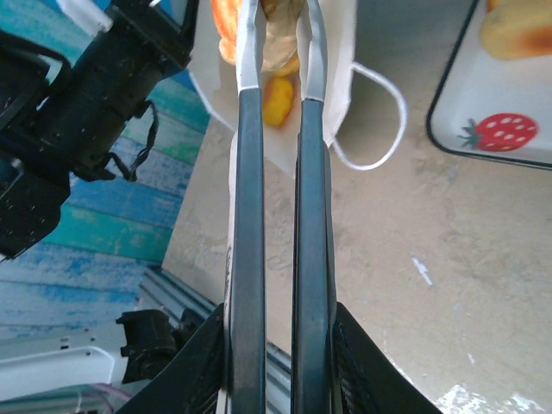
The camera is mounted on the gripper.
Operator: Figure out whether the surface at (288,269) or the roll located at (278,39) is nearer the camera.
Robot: roll located at (278,39)
